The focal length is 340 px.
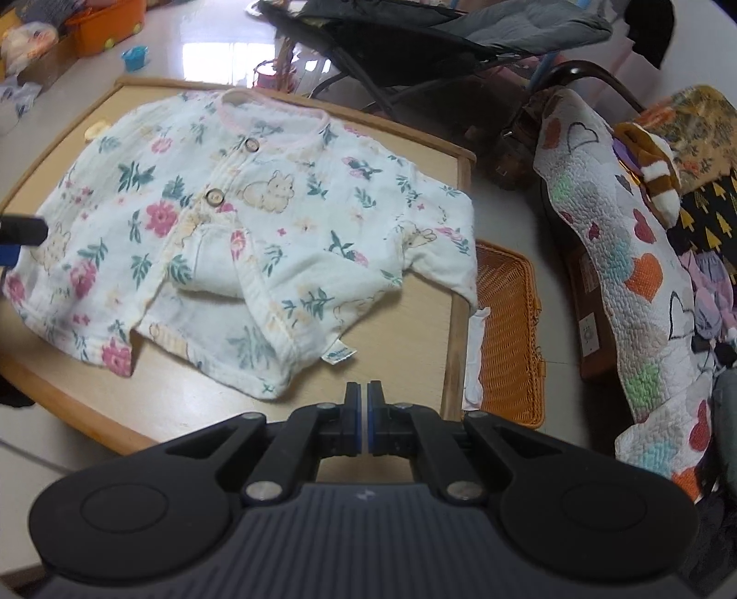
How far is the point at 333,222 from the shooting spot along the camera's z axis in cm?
26.5

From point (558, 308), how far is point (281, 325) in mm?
973

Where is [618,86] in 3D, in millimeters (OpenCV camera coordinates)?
(943, -821, 792)

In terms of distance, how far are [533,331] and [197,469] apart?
0.69 meters

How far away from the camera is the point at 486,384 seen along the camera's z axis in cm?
71.5

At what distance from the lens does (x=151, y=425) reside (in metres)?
0.17

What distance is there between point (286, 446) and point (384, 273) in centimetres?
18.2

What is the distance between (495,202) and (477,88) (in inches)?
19.03

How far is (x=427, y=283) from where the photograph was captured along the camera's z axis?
0.878ft

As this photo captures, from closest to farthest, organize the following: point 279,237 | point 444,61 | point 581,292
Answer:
point 279,237
point 444,61
point 581,292

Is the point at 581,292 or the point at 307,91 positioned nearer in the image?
the point at 581,292

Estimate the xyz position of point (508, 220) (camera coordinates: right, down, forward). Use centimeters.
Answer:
(48.0, -29.2, 104.5)

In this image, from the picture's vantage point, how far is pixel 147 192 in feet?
0.75

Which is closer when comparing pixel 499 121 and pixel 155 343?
pixel 155 343

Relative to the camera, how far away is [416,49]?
58.5cm

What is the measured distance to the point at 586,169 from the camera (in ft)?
2.27

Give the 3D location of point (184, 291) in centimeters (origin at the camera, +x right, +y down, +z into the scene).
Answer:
(-12.1, -1.1, 20.8)

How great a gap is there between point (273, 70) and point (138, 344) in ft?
4.20

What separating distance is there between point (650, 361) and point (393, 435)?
0.67 meters

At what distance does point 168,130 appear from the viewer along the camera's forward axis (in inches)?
10.21

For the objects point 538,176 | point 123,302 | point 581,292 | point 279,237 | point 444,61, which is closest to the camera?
point 123,302

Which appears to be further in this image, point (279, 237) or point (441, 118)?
point (441, 118)

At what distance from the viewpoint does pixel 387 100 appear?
0.70 meters
